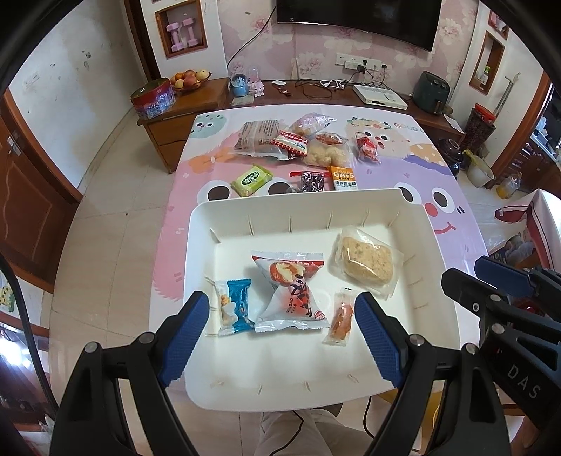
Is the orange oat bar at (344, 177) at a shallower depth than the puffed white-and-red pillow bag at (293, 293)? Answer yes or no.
no
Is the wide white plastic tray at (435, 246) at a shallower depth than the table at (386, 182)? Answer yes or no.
yes
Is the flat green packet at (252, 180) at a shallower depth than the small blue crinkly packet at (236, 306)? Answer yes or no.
no
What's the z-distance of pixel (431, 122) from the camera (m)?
Pixel (431, 122) sits about 1.031 m away.
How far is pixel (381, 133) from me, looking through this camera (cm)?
Roughly 45.7 cm.
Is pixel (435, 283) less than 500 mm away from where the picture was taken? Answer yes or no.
yes
